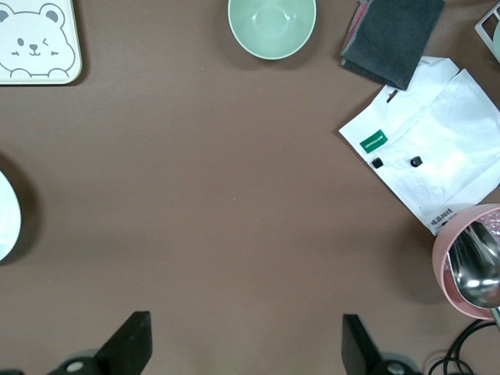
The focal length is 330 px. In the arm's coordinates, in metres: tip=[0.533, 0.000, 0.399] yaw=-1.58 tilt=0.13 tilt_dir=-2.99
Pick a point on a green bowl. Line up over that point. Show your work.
Green bowl: pixel (271, 29)
Going straight down, the gripper lands at: (257, 182)
Offset right in the picture ≈ 0.028 m
Offset up in the picture ≈ 0.234 m
Picture right, in the arm's axes = (cos(yaw), sin(yaw)) = (cos(-1.58), sin(-1.58)) = (-0.009, -1.000)
Picture up, in the arm's axes = (-sin(yaw), cos(yaw)) = (1.000, -0.009)
Move = offset right × picture right + offset up × picture up = 0.028 × (-0.009, -1.000) + 0.234 × (1.000, -0.009) = (0.234, -0.030) m
Goal = tip + move = (0.533, 0.000) + (0.234, -0.030) = (0.767, -0.030) m
Distance to move = √(0.234² + (-0.030)²) = 0.236 m
Already lined up (within 0.02 m)? 0.236 ≥ 0.02, so no
